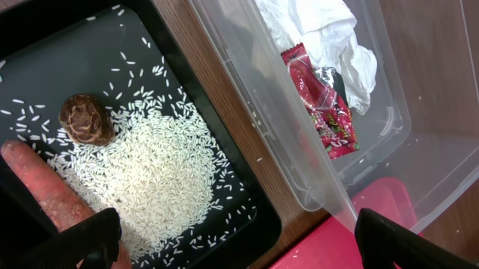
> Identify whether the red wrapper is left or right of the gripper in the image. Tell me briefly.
From what I can see, right.
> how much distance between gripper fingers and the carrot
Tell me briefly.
17.1 cm, roughly.
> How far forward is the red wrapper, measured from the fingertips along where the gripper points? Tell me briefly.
Something like 15.3 cm.
